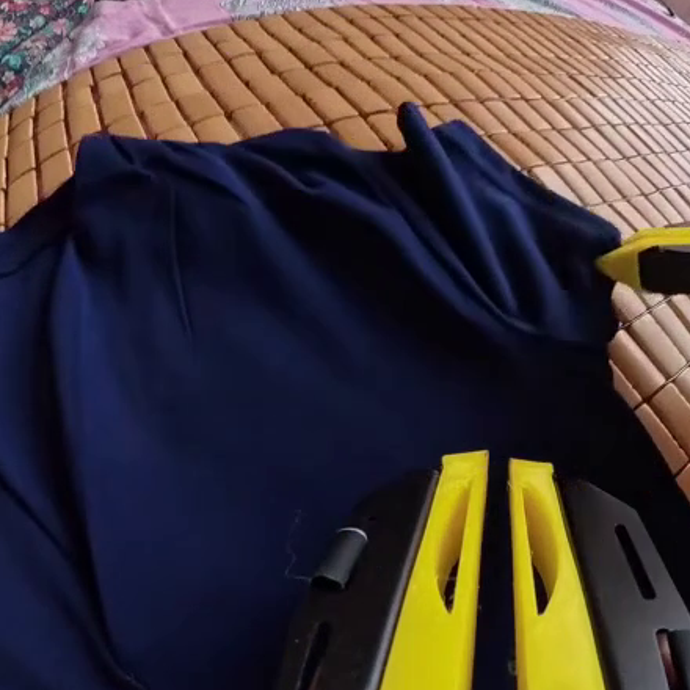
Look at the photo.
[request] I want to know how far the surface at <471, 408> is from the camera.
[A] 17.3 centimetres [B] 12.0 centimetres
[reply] A
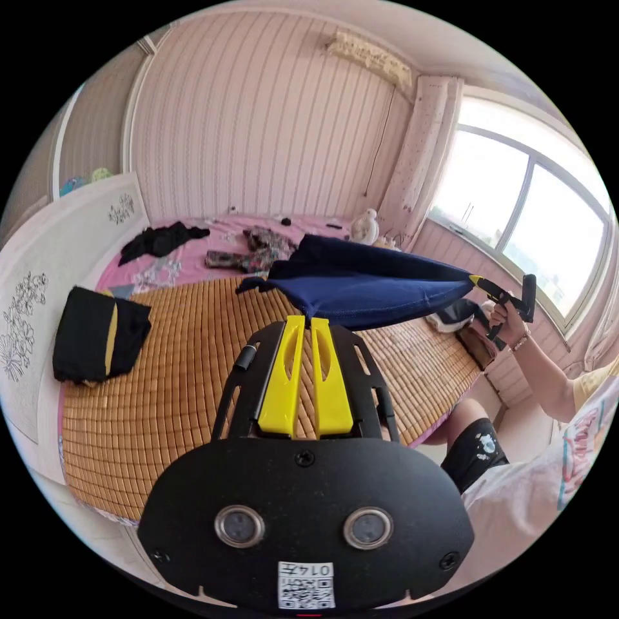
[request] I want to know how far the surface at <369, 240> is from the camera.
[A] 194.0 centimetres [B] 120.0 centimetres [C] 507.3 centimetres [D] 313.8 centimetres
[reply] B
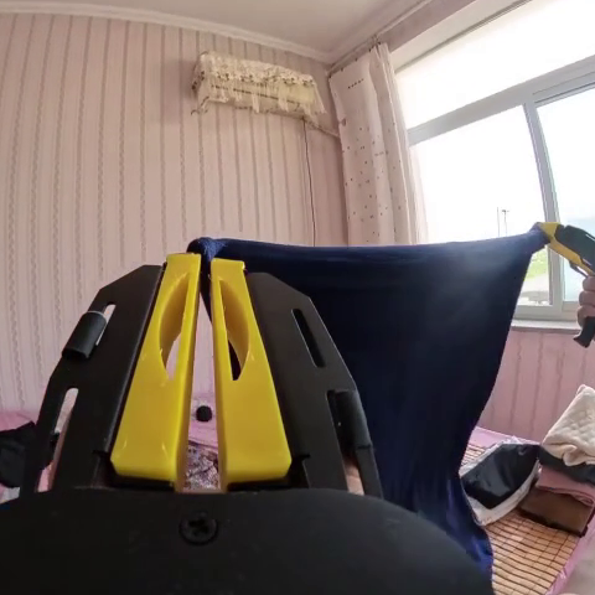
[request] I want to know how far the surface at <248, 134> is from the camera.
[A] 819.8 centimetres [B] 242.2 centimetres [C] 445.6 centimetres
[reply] B
